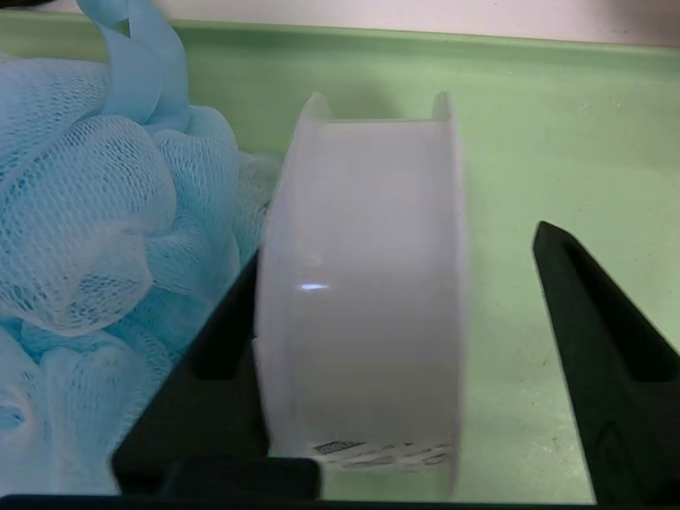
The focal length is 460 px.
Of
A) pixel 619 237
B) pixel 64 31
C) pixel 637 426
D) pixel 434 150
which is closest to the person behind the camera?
pixel 637 426

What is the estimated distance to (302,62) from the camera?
20.4cm

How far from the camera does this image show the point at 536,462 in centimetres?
18.3

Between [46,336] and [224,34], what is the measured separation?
149mm

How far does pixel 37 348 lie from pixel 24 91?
6.2 cm

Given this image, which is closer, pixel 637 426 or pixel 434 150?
pixel 637 426

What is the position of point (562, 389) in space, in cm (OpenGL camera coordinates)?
(9.2, -5.6, -18.3)

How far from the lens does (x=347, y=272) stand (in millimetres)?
91

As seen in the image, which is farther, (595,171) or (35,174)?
(595,171)

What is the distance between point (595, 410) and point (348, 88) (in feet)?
0.525

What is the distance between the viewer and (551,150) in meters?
0.189

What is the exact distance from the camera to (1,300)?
0.108m

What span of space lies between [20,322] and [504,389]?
0.543 feet

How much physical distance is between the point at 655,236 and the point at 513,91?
0.279 ft

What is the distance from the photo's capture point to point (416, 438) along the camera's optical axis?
0.319ft

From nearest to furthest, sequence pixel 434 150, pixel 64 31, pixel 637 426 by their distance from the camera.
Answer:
pixel 637 426 → pixel 434 150 → pixel 64 31

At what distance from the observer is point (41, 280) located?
0.107 m

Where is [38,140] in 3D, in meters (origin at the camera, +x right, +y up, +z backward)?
(-0.072, 0.027, -0.116)

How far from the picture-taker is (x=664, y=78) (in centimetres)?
18.3

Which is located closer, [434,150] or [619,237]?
[434,150]

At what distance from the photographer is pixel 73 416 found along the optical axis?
0.112m

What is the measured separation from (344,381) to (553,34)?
181 millimetres

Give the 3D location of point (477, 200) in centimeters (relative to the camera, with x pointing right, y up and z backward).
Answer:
(5.9, 2.3, -19.2)
